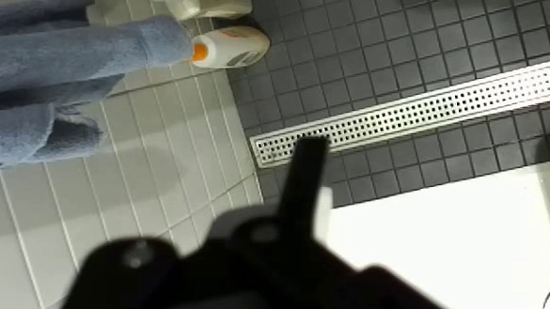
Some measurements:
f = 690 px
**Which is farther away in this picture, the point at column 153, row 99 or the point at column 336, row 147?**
The farther one is the point at column 336, row 147.

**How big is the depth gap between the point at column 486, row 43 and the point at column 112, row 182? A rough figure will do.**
Roughly 0.2 m.

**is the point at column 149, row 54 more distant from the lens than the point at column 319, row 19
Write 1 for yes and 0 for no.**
0

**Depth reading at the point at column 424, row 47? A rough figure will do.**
Somewhere near 1.4 m.

